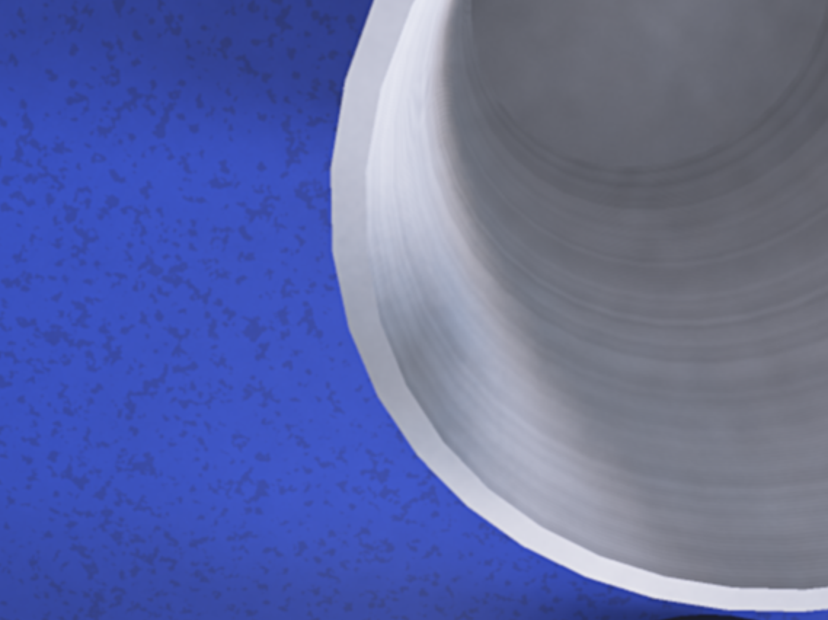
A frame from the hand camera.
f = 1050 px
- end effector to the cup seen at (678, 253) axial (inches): 2.5
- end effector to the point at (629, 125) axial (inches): 3.6
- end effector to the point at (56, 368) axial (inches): 4.0
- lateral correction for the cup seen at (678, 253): right
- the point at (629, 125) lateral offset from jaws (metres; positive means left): -0.043
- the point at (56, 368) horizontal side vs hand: left
